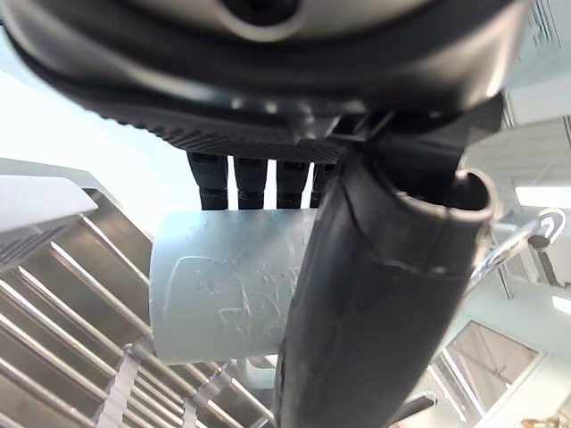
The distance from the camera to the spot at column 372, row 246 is 5.2 centimetres.
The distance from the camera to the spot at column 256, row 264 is 10.1 centimetres.
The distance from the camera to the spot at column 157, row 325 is 9.4 centimetres.
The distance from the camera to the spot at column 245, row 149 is 7.8 centimetres.
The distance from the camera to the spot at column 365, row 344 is 6.0 centimetres.
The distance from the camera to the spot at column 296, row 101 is 5.0 centimetres.
